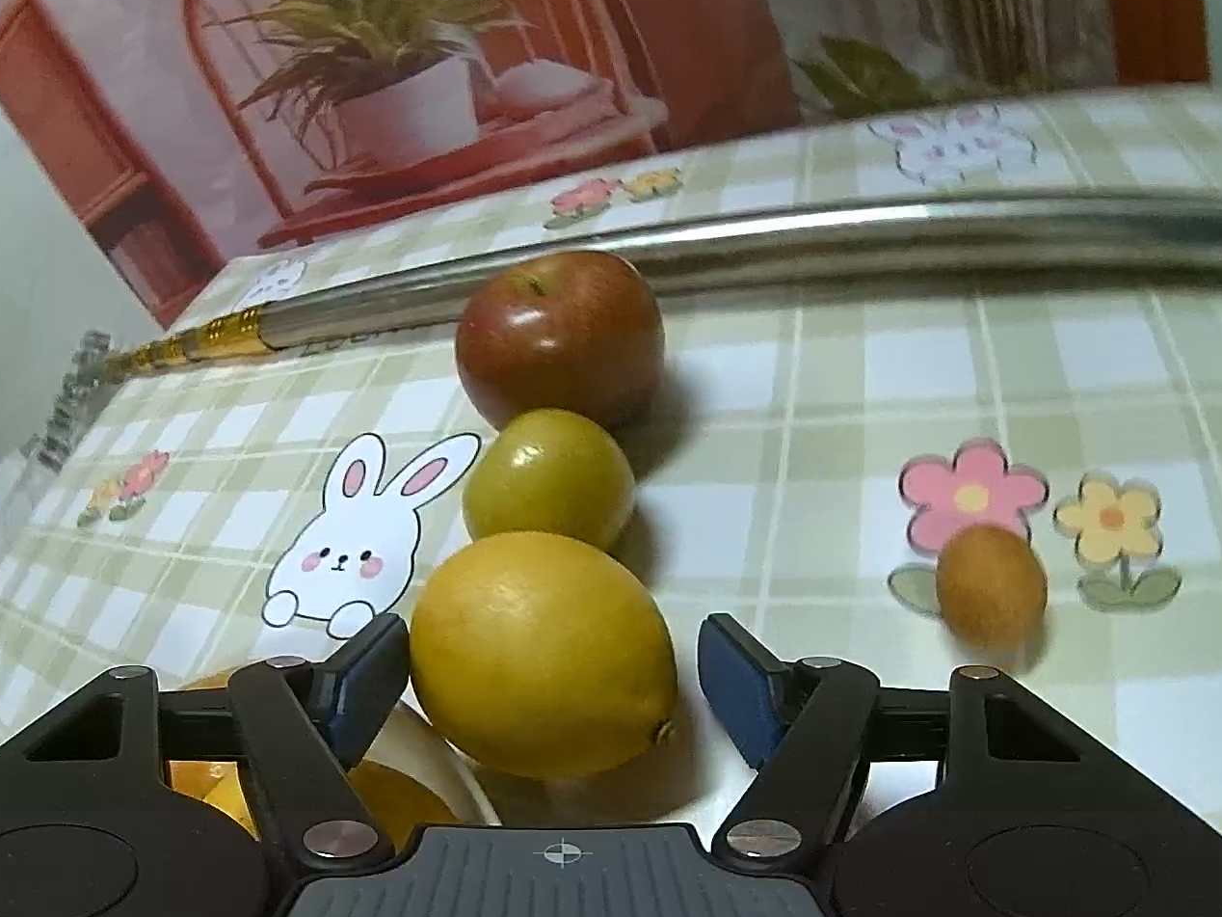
### Once the image is turned upside down by a half-turn rotation, is the tiny brown oval fruit near (991, 583) on the left or right of the red apple near (557, 331)?
left

### Suppose the tiny brown oval fruit near (991, 583) stays put and the red apple near (557, 331) gets nudged toward it. Seen from the camera, does the red apple near (557, 331) slide right or left?
right

### Sweeping upward from the bottom border of the picture, would the red apple near (557, 331) be reached before the lemon near (541, 653)?
no

### If a short strip of tape had to go all the way around its width, which is it less likely to reach around, the tiny brown oval fruit near (991, 583) or the lemon near (541, 653)?
the lemon

### A shout from the camera bounces off each object. Which of the red apple near (557, 331) or the tiny brown oval fruit near (991, 583) sends its echo back slower?
the red apple

### Suppose a cable pulls the red apple near (557, 331) and the lemon near (541, 653) toward the lens at the same speed. Does the red apple near (557, 331) arrive first?
no

